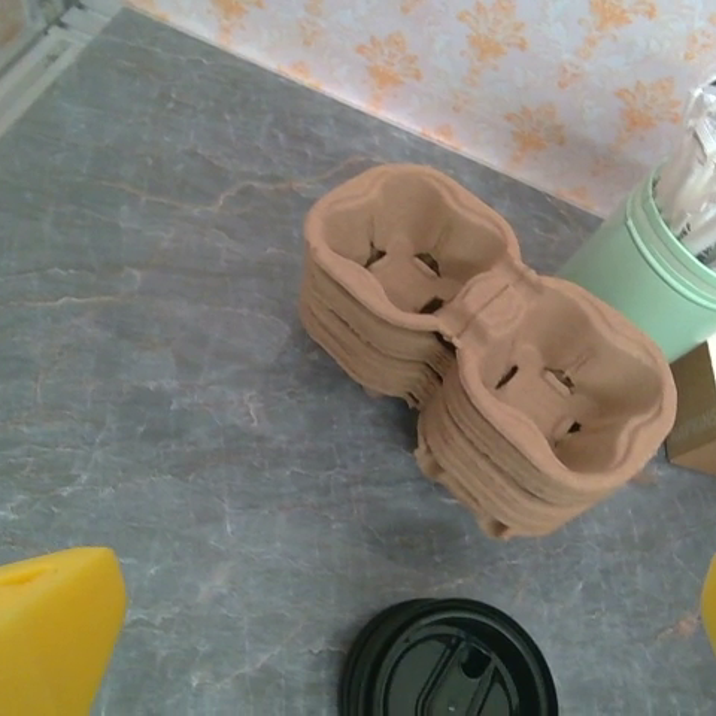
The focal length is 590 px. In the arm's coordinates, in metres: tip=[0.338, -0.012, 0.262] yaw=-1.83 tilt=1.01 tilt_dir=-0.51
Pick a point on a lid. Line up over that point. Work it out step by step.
Lid: pixel (430, 657)
Where the gripper would land: (244, 651)
Gap right in the picture ≈ 0.080 m
Gap up in the picture ≈ -0.004 m
Picture right, in the arm's axes = (cos(yaw), sin(yaw)) = (cos(-1.83), sin(-1.83)) = (-0.256, -0.967)
Picture up, in the arm's axes = (-sin(yaw), cos(yaw)) = (0.967, -0.256)
Move = gap right × picture right + gap up × picture up = 0.080 × (-0.256, -0.967) + (-0.004) × (0.967, -0.256) = (-0.024, -0.076) m
New position = tip + move = (0.338, -0.012) + (-0.024, -0.076) = (0.314, -0.088) m
Length of the move = √((-0.024)² + (-0.076)²) = 0.080 m
Lined up to begin with (within 0.02 m)? 0.080 ≥ 0.02, so no
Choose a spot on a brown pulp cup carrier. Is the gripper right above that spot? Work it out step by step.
Brown pulp cup carrier: pixel (546, 399)
Where the gripper would land: (244, 651)
Gap right in the picture ≈ 0.142 m
Gap up in the picture ≈ 0.125 m
Picture right, in the arm's axes = (cos(yaw), sin(yaw)) = (cos(-1.83), sin(-1.83)) = (-0.256, -0.967)
Picture up, in the arm's axes = (-sin(yaw), cos(yaw)) = (0.967, -0.256)
Move = gap right × picture right + gap up × picture up = 0.142 × (-0.256, -0.967) + 0.125 × (0.967, -0.256) = (0.085, -0.169) m
New position = tip + move = (0.338, -0.012) + (0.085, -0.169) = (0.423, -0.181) m
Length of the move = √(0.085² + (-0.169)²) = 0.189 m
Lined up (within 0.02 m)? 0.189 ≥ 0.02, so no
